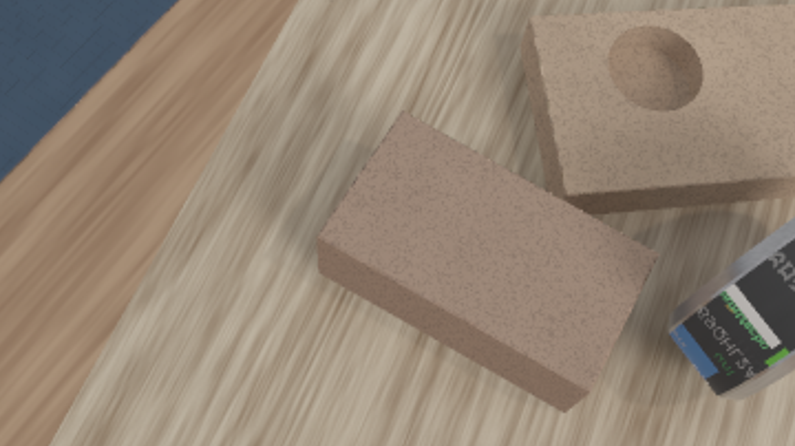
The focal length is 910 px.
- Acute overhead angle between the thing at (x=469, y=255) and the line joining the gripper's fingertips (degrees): 28
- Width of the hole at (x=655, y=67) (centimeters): 3.7
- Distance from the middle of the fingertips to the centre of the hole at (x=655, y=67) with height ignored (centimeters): 21.8
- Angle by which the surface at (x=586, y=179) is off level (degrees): 1
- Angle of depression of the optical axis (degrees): 68
